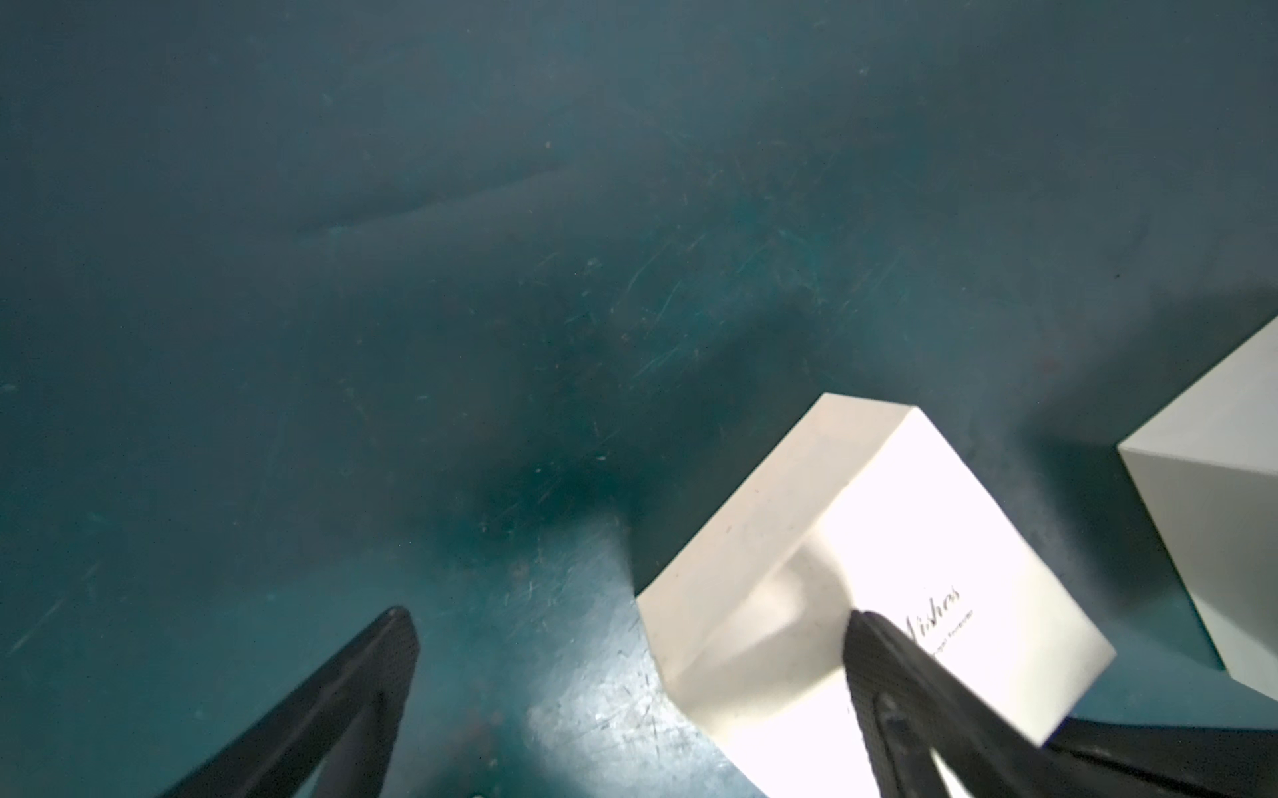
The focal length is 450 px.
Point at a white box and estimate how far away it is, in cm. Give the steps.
Pixel: (862, 522)
Edges: (735, 763), (997, 505)
Span in pixels = sqrt((997 - 735)^2 + (763 - 505)^2) = 368 px
Actual span ≈ 7.6 cm
Distance from the camera = focal length * actual span / span in pixels = 450 * 7.6 / 368 = 9.3 cm
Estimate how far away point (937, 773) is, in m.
0.080
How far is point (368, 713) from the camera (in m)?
0.081
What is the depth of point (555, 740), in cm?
12.4
